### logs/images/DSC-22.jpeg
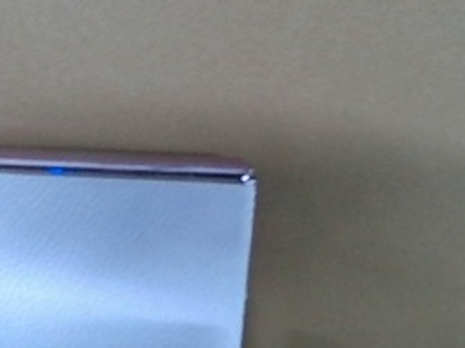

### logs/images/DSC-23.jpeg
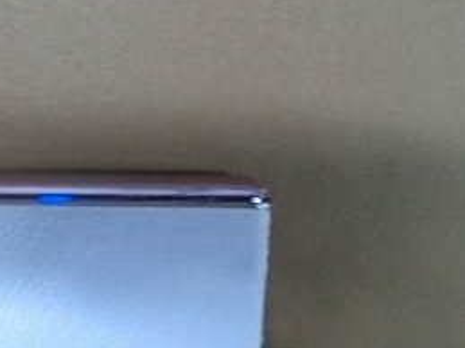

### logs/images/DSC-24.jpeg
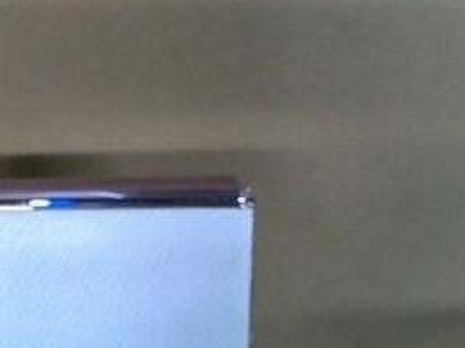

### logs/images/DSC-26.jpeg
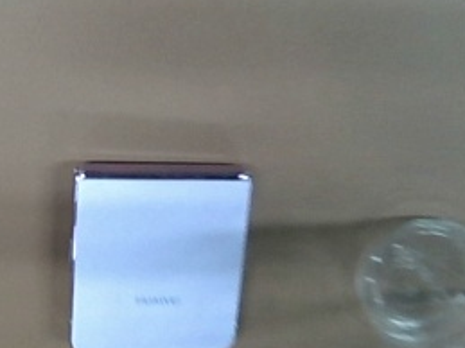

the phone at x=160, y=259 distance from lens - 31 cm
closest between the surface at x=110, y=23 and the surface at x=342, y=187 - The surface at x=110, y=23
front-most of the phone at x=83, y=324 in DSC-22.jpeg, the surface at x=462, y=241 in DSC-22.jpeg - The phone at x=83, y=324 in DSC-22.jpeg
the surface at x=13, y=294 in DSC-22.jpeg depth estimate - 15 cm
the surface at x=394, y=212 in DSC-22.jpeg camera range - 18 cm
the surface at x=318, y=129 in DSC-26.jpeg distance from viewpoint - 32 cm
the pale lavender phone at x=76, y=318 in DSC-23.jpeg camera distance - 13 cm
